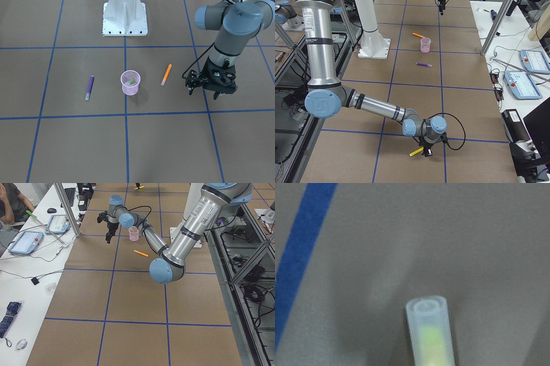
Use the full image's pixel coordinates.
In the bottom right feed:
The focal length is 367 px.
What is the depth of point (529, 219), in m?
0.140
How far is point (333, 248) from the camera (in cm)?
14.0
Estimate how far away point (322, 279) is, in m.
0.143
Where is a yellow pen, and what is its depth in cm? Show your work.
Position in the image: (434, 362)
Endpoints: (414, 362), (454, 356)
Size in the image = √((454 - 414)² + (362 - 356)²) = 40 px
Actual size ≈ 1.6 cm
Distance from the camera = focal length · actual size / size in the image = 367 · 1.6 / 40 = 14.7 cm
